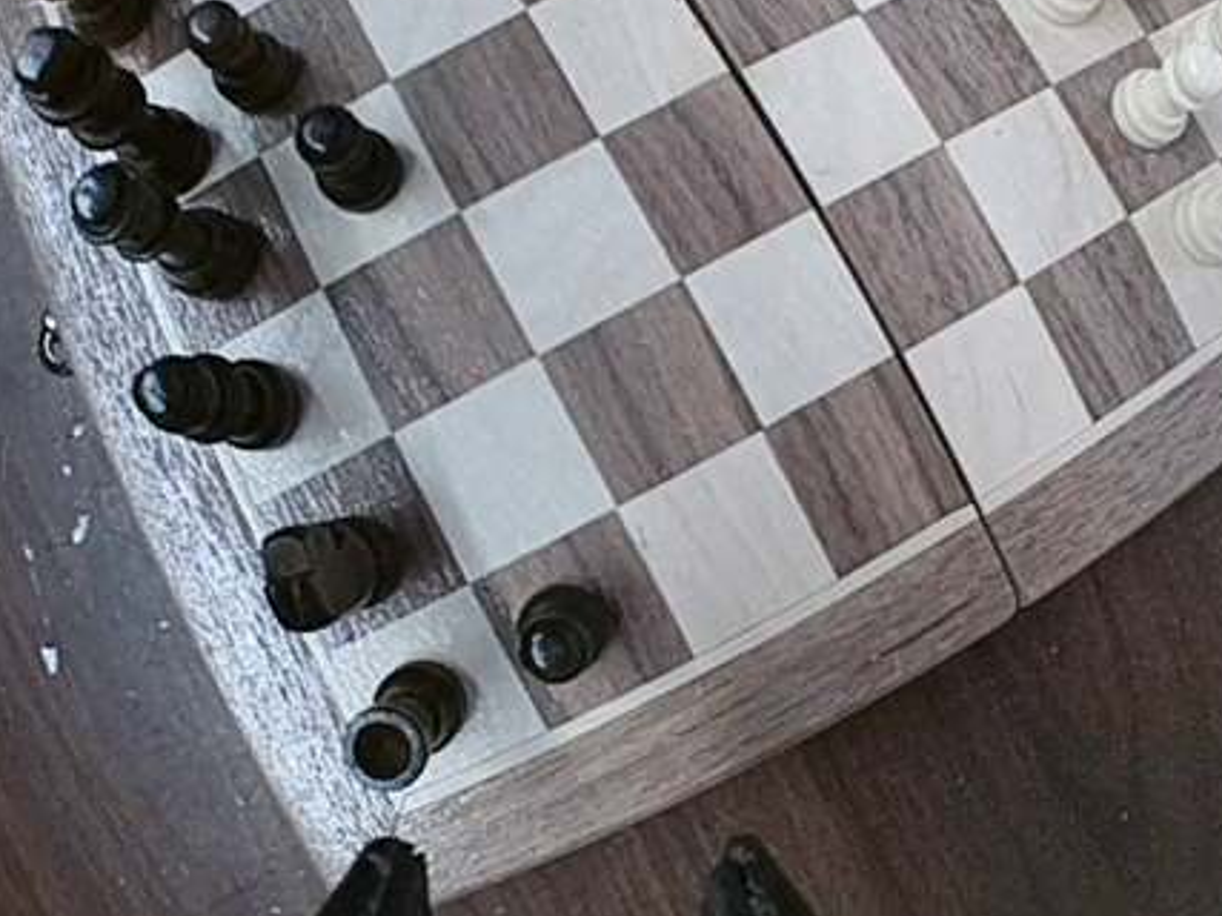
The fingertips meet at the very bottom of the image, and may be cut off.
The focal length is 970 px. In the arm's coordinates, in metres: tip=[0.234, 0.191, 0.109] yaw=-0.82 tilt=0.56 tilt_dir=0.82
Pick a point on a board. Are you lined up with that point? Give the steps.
Board: pixel (776, 316)
Spot straight below the gripper: (580, 724)
Gap right in the picture ≈ 0.038 m
Gap up in the picture ≈ 0.073 m
Picture right, in the arm's axes = (cos(yaw), sin(yaw)) = (cos(-0.82), sin(-0.82)) = (0.682, -0.731)
Picture up, in the arm's axes = (-sin(yaw), cos(yaw)) = (0.731, 0.682)
Move = gap right × picture right + gap up × picture up = 0.038 × (0.682, -0.731) + 0.073 × (0.731, 0.682) = (0.079, 0.022) m
Goal = tip + move = (0.234, 0.191) + (0.079, 0.022) = (0.313, 0.213) m
Length of the move = √(0.079² + 0.022²) = 0.082 m
Lined up (within 0.02 m)? 0.082 ≥ 0.02, so no
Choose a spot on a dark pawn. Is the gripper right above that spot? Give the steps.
Dark pawn: pixel (356, 167)
Spot straight below the gripper: (580, 724)
Gap right in the picture ≈ -0.035 m
Gap up in the picture ≈ 0.097 m
Picture right, in the arm's axes = (cos(yaw), sin(yaw)) = (cos(-0.82), sin(-0.82)) = (0.682, -0.731)
Picture up, in the arm's axes = (-sin(yaw), cos(yaw)) = (0.731, 0.682)
Move = gap right × picture right + gap up × picture up = -0.035 × (0.682, -0.731) + 0.097 × (0.731, 0.682) = (0.047, 0.092) m
Goal = tip + move = (0.234, 0.191) + (0.047, 0.092) = (0.281, 0.283) m
Length of the move = √(0.047² + 0.092²) = 0.103 m
Lined up (within 0.02 m)? 0.103 ≥ 0.02, so no
